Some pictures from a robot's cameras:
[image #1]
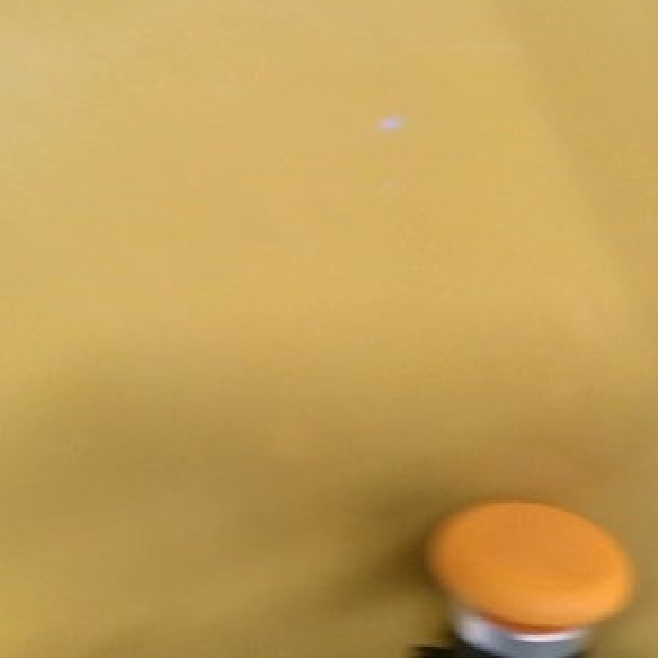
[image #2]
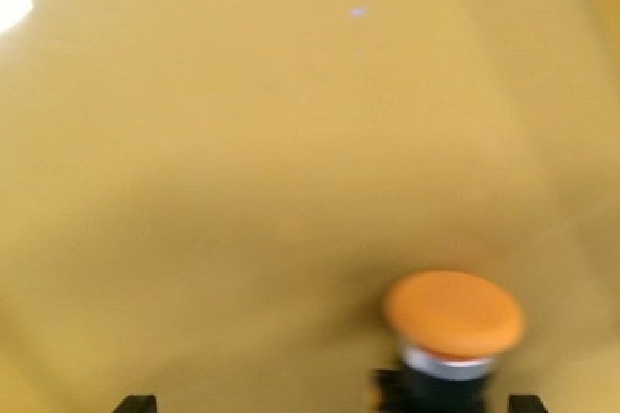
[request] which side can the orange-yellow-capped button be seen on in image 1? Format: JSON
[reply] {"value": "right"}
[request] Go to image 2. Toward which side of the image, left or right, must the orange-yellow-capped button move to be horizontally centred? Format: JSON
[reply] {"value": "left"}
